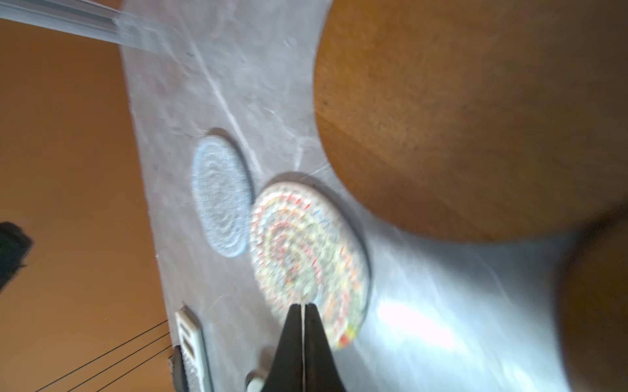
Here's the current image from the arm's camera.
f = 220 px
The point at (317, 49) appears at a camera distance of 10.3 centimeters.
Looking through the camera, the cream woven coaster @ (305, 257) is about 13.7 centimeters away.
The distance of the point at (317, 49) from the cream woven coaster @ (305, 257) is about 10.7 centimeters.
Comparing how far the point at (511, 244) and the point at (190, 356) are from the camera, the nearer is the point at (511, 244).
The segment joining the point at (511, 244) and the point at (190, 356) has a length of 44.4 centimeters.
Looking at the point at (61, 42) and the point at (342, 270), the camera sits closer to the point at (342, 270).
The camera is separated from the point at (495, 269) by 7.9 centimeters.
